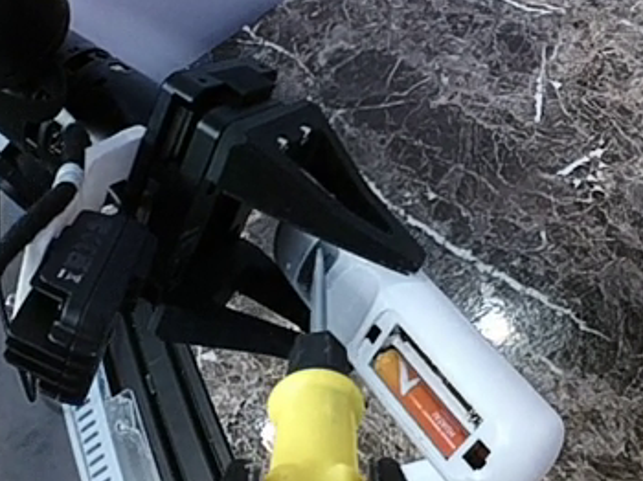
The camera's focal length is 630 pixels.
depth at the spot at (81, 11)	647 mm
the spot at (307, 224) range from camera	206 mm
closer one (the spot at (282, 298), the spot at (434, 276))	the spot at (282, 298)
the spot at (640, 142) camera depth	414 mm
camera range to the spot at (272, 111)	216 mm
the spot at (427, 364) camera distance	205 mm
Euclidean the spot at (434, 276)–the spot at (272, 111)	244 mm
